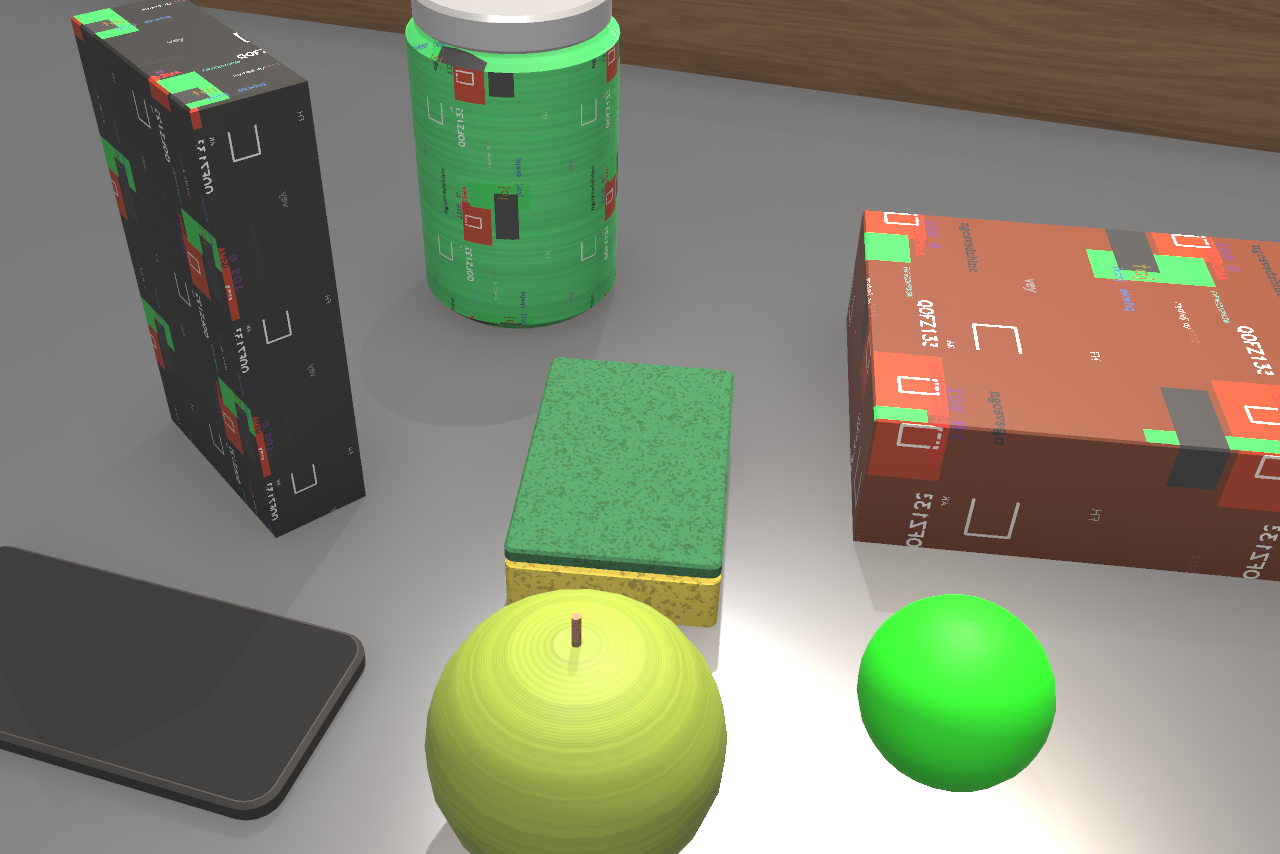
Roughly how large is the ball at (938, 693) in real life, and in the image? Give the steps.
Actual size ≈ 5.5 cm
Endpoints: (857, 693), (1055, 693)
Size in the image = 1055 - 857 = 198 px
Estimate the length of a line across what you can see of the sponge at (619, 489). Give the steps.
Actual size ≈ 7.1 cm
Endpoints: (520, 481), (725, 499)
Size in the image = sqrt((725 - 520)^2 + (499 - 481)^2) = 206 px
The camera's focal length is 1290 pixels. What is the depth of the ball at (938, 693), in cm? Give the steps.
Distance = focal length * actual size / size in the image = 1290 * 5.5 / 198 = 35.8 cm
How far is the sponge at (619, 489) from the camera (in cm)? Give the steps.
Distance = focal length * actual size / size in the image = 1290 * 7.1 / 206 = 44.5 cm
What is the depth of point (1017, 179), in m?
0.69
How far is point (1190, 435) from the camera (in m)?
0.43
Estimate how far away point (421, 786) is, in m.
0.38
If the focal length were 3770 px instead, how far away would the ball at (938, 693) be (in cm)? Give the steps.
Distance = focal length * actual size / size in the image = 3770 * 5.5 / 198 = 104.7 cm
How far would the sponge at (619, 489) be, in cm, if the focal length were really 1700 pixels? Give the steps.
Distance = focal length * actual size / size in the image = 1700 * 7.1 / 206 = 58.6 cm
